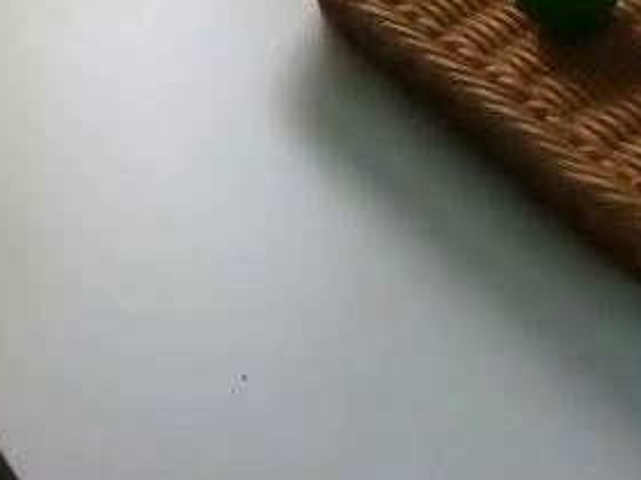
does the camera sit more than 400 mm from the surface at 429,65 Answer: Yes
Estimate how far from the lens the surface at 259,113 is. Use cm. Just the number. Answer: 57.3
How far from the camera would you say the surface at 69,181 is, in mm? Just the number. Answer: 554
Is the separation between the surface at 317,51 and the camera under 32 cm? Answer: No
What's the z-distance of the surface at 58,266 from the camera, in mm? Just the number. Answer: 524
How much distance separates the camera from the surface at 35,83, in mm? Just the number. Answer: 594
